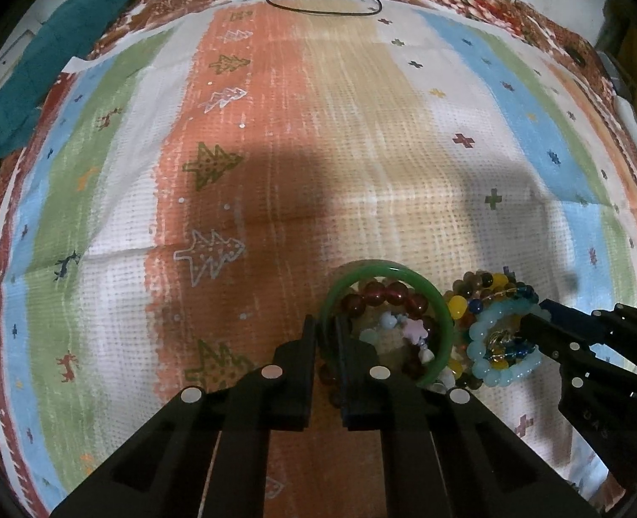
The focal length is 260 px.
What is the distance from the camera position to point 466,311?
0.447 ft

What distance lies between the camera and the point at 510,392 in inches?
4.77

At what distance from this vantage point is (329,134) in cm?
16.6

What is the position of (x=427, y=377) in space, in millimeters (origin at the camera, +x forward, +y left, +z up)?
(116, -56, -62)

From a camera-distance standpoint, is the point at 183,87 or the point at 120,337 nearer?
the point at 120,337

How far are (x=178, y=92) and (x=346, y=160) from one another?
6.98 inches

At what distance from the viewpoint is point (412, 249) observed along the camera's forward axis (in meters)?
0.145

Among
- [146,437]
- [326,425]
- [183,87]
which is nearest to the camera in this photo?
[146,437]

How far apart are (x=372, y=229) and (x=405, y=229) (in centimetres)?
2.1

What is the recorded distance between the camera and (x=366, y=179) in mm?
155

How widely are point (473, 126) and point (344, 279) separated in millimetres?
180

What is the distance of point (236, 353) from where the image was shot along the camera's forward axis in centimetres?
12.5

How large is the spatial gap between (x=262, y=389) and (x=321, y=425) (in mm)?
72

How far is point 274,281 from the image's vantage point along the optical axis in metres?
0.139

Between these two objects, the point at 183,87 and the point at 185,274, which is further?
the point at 183,87

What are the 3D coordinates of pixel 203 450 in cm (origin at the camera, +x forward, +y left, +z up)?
(4.9, 3.0, -5.0)

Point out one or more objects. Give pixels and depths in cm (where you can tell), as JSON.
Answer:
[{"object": "teal cloth", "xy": [37, 58]}, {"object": "striped cloth", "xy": [345, 120], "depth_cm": 17.0}, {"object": "pink charm", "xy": [417, 330], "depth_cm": 12.5}, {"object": "black cable", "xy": [320, 12]}, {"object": "light blue bead bracelet", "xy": [495, 372]}, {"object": "green bangle", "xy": [440, 308]}]

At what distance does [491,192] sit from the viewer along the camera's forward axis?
15.6 centimetres
